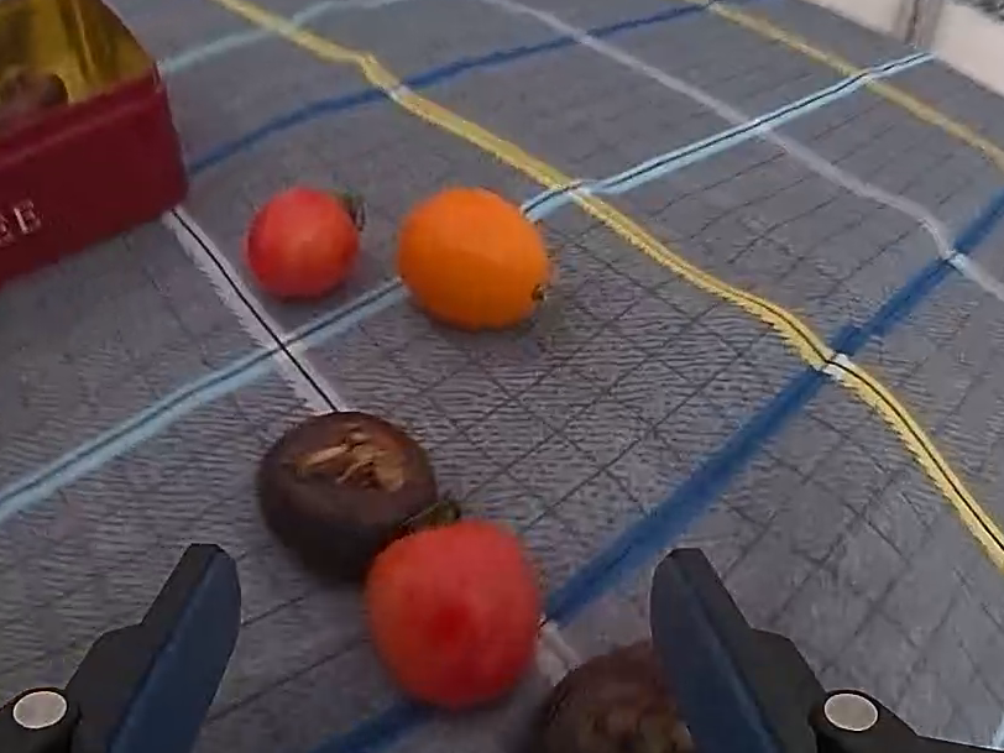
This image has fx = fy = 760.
When handing tools across in bottom-to-top image order, which of the orange fruit at <471, 256> or the dark wrinkled fruit at <348, 492> passes over last? the orange fruit
If the orange fruit at <471, 256> were mistakenly moved to exactly where the red tomato-like fruit at <299, 244> is, would it shift to the left or right? left
If the orange fruit at <471, 256> tows the red tomato-like fruit at <299, 244> behind it, which way is the pair heading in the image, left or right? right
Would you need to subtract from the dark wrinkled fruit at <348, 492>'s x-coordinate to reach the centre's x? no
